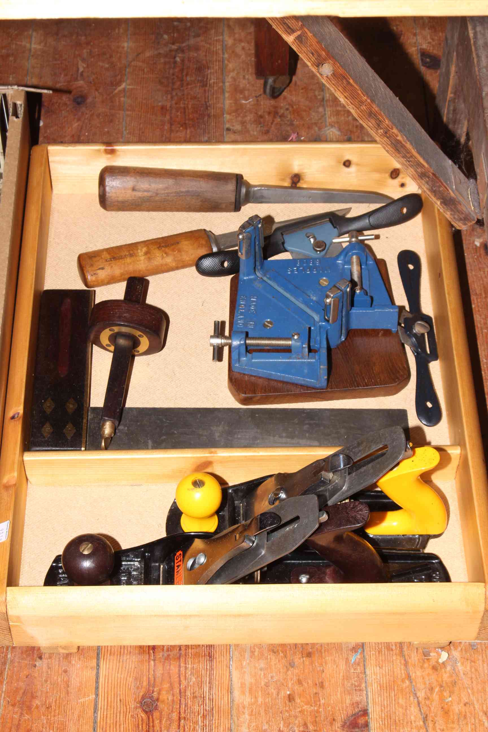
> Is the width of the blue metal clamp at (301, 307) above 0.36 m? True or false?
false
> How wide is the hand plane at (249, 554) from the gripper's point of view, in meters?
0.05 m
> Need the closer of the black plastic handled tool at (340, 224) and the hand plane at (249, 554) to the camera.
the hand plane
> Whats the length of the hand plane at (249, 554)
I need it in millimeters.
327 mm
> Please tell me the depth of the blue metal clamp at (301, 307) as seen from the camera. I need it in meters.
1.04 m
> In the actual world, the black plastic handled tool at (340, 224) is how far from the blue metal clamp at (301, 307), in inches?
5 in
